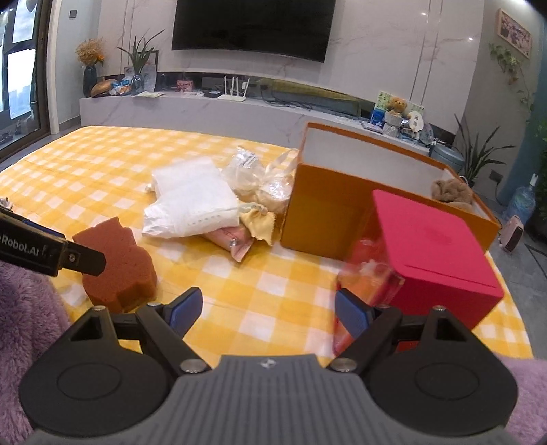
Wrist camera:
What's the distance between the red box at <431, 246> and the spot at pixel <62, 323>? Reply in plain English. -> Around 330 millimeters.
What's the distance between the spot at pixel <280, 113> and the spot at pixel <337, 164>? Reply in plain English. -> Around 1345 millimeters.
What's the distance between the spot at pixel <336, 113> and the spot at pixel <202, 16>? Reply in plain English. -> Around 1299 millimeters.
